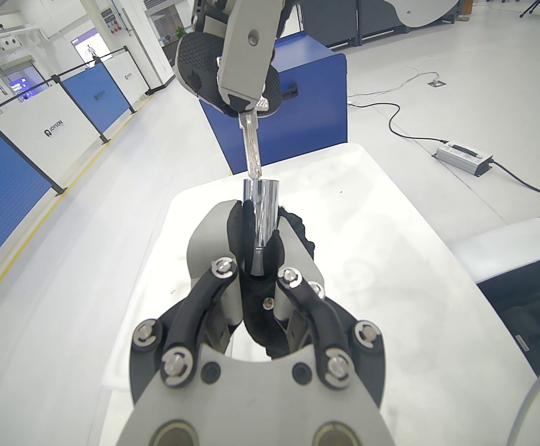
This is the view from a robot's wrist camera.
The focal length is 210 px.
What is the distance between the camera and the spot at x=352, y=147? -> Estimated at 61.2 centimetres.
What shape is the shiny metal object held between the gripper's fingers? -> It is shaped like a cylinder.
The spot at x=260, y=215 is less than 20 centimetres from camera, true? (yes/no) -> Yes.
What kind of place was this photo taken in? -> An indoor lab or workshop
Please compute the straight-line distance between the spot at x=260, y=215 and the spot at x=98, y=173. -> Roughly 357.1 centimetres in a straight line.
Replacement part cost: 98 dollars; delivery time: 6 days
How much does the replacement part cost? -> The replacement part costs 98 dollars.
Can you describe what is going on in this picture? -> A grey and black gripper holds a shiny metal cylinder over a white table, while another robotic arm or gripper holds a thin, shiny piece at the cylinder's top. Behind them are a blue cabinet, a pale floor with cables, and blue and white partition panels on the left.
Verify: the spot at x=108, y=305 has smaller depth from the camera than the spot at x=415, y=392. (yes/no) -> No.
